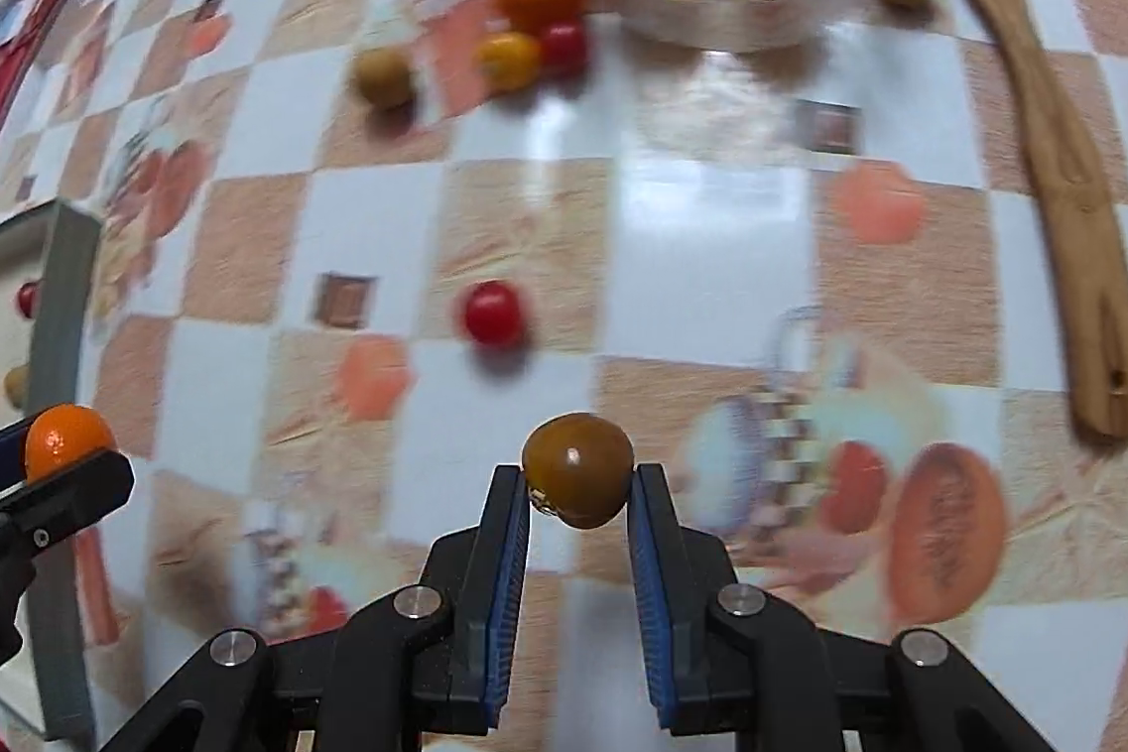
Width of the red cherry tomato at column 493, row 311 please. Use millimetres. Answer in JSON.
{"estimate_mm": 19}
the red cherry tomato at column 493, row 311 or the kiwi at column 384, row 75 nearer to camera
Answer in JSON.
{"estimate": "red cherry tomato"}
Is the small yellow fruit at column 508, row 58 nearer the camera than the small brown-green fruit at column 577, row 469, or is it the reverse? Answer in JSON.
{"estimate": "small brown-green fruit"}
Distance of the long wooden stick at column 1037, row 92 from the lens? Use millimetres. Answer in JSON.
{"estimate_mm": 157}
